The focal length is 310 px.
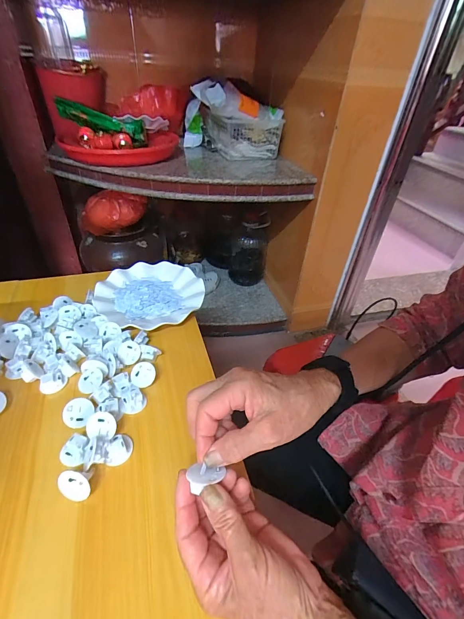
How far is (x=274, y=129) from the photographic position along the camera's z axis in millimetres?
967

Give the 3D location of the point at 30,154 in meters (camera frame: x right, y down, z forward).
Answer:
(-0.631, -0.485, 0.965)

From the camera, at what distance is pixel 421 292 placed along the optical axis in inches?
57.04

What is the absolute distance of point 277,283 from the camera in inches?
50.60

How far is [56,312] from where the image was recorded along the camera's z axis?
1.572ft

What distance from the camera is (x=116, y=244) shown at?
110.0 cm

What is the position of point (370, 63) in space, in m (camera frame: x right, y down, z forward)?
(0.309, -0.548, 0.688)

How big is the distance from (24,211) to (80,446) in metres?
1.066

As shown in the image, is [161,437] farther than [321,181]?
No

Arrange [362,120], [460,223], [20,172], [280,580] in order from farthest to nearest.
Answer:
[460,223] → [20,172] → [362,120] → [280,580]

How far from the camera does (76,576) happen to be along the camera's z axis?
0.259 meters

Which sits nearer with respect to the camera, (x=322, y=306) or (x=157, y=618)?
(x=157, y=618)

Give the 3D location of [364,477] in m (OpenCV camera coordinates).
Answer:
(0.149, 0.188, 0.346)

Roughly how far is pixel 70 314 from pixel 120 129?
695mm

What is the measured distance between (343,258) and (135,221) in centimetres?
76.1

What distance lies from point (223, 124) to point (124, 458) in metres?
0.967

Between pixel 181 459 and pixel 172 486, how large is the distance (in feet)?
0.095

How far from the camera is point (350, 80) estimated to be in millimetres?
696

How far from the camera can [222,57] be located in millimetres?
999

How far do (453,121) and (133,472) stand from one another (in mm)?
2757

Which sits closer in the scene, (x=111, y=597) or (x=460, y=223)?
(x=111, y=597)

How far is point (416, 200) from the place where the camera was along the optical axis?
1854mm

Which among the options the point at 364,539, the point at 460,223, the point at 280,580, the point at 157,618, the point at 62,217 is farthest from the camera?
the point at 460,223
